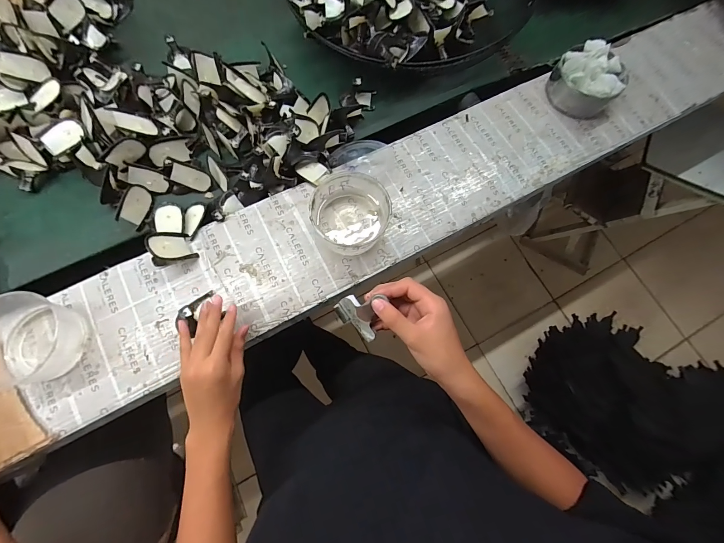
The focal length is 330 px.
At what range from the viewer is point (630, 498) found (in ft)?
3.713

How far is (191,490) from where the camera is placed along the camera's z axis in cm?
38.6

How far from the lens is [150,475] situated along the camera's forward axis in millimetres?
565

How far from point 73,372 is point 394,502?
0.461 metres

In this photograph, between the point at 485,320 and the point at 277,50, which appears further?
the point at 485,320

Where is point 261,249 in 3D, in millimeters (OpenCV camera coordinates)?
(-158, -34, 516)

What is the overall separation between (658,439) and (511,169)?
1.140 meters

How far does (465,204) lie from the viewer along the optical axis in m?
0.559

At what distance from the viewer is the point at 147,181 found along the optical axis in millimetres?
537

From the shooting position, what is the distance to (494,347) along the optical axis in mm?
1328

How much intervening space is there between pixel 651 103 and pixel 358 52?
23.71 inches

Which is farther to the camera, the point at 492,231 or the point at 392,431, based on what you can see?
the point at 492,231

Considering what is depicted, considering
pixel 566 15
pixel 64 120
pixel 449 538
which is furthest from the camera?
pixel 566 15

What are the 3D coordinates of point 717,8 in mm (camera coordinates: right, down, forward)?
(845, -624, 782)

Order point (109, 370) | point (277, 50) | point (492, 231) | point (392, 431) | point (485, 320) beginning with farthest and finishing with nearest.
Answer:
1. point (492, 231)
2. point (485, 320)
3. point (277, 50)
4. point (109, 370)
5. point (392, 431)

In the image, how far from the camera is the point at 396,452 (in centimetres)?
36.1

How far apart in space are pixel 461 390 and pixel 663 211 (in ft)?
4.026

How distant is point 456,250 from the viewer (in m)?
1.513

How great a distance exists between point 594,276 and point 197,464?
175.5cm

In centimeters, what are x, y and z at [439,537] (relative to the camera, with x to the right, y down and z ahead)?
(5.7, 19.4, 24.1)

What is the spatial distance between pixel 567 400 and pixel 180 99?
4.569 ft

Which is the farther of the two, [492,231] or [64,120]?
[492,231]

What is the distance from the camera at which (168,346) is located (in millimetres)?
469
